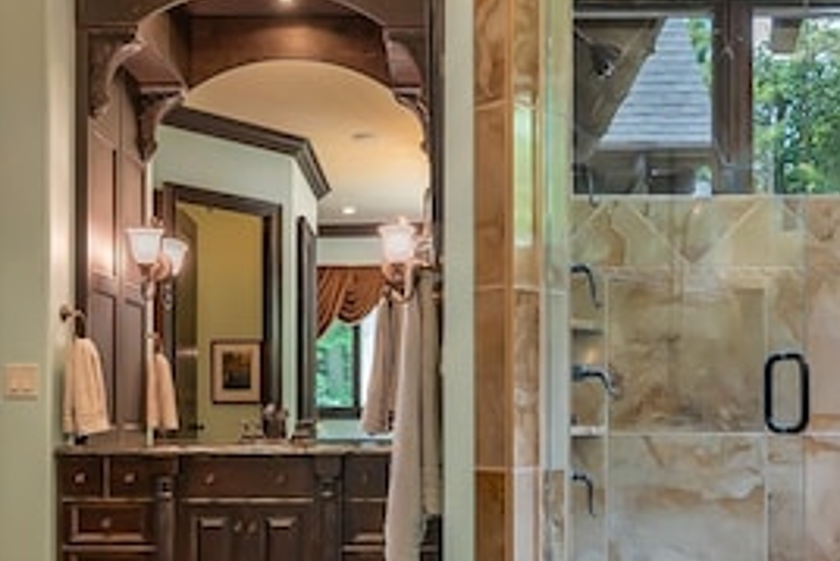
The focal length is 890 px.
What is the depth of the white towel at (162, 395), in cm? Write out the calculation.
Edge pixels: (161, 350), (160, 432)
True size ≈ 35.0 cm
Size in pixels = sqrt((161 - 160)^2 + (432 - 350)^2) = 82 px
Distance = focal length * true size / size in pixels = 890 * 35.0 / 82 = 379.9 cm
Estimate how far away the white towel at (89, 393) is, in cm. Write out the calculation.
Edge pixels: (85, 336), (86, 438)
True size ≈ 37.5 cm
Size in pixels = sqrt((86 - 85)^2 + (438 - 336)^2) = 102 px
Distance = focal length * true size / size in pixels = 890 * 37.5 / 102 = 327.2 cm
